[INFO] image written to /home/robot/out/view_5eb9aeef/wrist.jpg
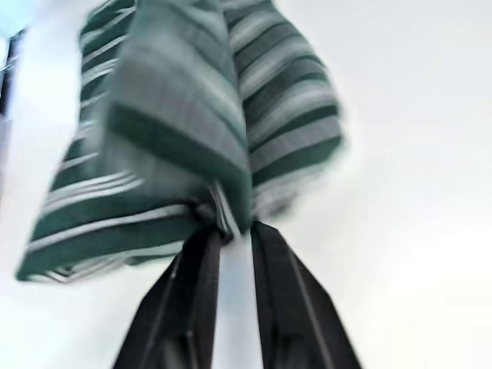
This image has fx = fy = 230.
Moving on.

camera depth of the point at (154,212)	10.9 cm
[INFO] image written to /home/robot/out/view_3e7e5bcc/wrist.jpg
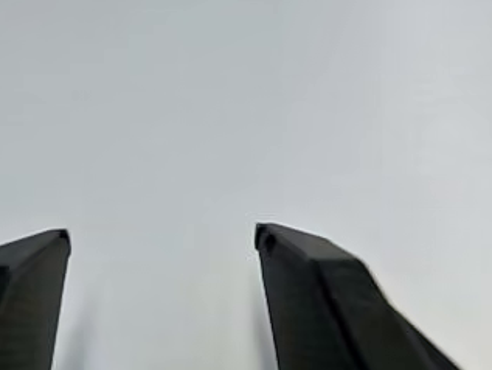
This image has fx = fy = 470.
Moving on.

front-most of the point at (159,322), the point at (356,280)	the point at (356,280)
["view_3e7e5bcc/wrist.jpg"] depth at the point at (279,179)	15.4 cm
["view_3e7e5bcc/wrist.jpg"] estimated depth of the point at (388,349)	6.4 cm
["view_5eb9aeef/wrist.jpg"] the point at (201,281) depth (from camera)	6.4 cm
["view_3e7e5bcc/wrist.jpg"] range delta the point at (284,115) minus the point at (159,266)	3.6 cm
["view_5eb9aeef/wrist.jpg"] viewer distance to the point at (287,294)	6.0 cm
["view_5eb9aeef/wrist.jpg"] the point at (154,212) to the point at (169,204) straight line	0.9 cm
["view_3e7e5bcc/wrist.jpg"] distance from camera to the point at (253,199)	15.0 cm
